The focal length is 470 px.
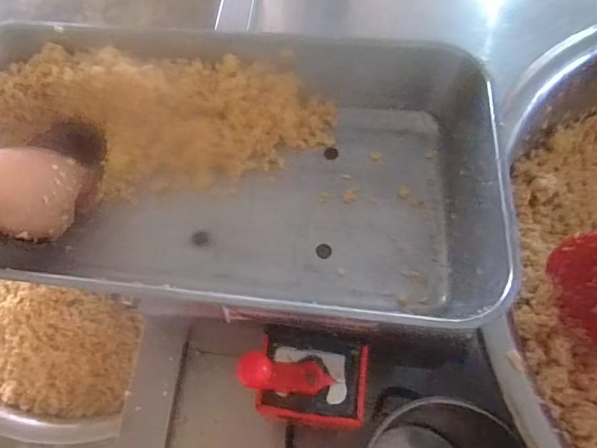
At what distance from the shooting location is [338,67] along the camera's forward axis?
35.9cm

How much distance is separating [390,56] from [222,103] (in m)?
0.131

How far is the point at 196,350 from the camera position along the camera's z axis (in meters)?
0.518

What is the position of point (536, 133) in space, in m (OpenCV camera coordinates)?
(0.257, -0.100, 0.519)

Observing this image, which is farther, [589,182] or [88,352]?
[88,352]

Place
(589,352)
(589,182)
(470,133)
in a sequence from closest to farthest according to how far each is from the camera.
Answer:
1. (470,133)
2. (589,352)
3. (589,182)

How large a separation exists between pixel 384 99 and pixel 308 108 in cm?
6.0

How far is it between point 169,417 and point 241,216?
27.6 cm

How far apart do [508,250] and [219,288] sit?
0.186 metres

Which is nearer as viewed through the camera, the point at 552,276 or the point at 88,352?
the point at 552,276

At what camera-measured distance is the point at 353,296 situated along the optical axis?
32.6 centimetres

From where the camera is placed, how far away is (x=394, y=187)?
35.4cm

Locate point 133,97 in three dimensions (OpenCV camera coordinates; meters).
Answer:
(-0.125, -0.096, 0.342)

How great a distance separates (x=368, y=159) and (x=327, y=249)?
81 mm

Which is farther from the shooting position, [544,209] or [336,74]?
[544,209]

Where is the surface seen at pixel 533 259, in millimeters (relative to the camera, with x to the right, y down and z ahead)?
(218, 31, 457)

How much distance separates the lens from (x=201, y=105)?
35.2cm

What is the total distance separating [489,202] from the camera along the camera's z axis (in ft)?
0.962

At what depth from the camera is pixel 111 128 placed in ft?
1.168

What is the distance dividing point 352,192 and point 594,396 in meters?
0.264

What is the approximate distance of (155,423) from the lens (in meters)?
0.483

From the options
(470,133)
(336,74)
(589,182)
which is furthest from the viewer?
(589,182)

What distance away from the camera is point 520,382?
346mm
